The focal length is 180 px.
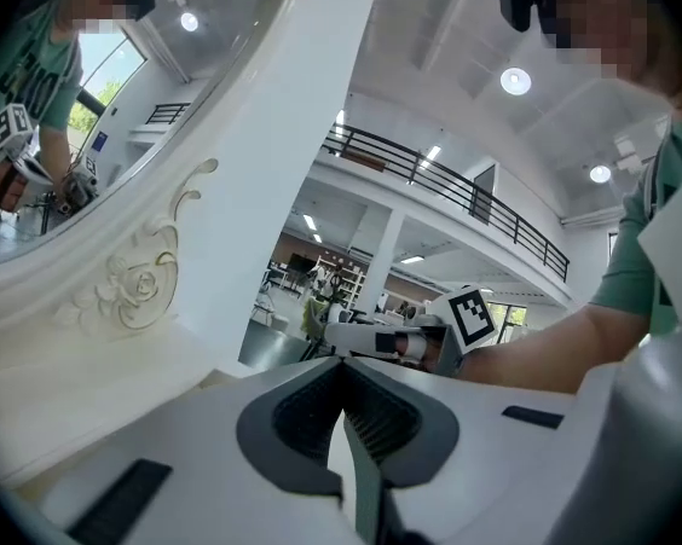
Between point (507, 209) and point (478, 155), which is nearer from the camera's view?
point (507, 209)

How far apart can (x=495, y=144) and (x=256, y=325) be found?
19.479ft

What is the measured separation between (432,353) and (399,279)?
5.650 meters

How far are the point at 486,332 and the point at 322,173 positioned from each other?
2.883 meters

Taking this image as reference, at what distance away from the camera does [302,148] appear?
2.040 feet

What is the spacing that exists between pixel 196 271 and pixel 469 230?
11.190 feet

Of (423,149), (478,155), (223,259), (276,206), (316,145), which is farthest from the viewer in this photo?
(423,149)

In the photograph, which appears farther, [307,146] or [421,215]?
[421,215]

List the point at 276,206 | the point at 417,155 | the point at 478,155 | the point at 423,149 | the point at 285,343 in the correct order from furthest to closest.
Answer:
the point at 423,149 > the point at 478,155 > the point at 417,155 > the point at 285,343 > the point at 276,206

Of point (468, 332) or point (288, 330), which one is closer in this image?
point (468, 332)

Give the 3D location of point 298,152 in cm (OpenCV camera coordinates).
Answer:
(-16.4, -45.0, 60.4)

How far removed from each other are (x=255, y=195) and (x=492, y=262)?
3.807m

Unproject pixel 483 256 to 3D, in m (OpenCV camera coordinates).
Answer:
(2.542, -0.268, 2.763)

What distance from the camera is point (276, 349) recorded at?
2.028 metres

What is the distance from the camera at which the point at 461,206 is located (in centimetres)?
283.3

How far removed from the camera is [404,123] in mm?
3513

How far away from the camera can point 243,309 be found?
69.8 centimetres

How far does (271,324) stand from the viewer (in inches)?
104.99

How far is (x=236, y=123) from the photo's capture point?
0.245 m

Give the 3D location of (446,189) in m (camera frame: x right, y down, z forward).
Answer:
(1.989, -1.569, 2.952)

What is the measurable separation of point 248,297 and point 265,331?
6.521 ft

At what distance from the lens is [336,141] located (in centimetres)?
275.7

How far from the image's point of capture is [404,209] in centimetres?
257.6
